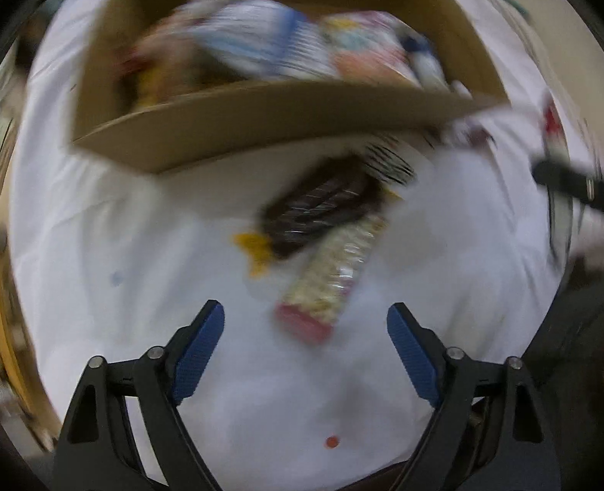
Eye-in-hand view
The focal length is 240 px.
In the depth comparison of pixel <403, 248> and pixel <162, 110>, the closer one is pixel <162, 110>.
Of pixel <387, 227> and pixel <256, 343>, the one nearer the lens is pixel <256, 343>.
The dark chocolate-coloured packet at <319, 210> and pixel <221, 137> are 8 centimetres apart.
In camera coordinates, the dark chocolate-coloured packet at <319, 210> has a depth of 15 centimetres.
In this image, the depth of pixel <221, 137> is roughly 12 centimetres.
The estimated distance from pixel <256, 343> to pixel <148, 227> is 11 centimetres.
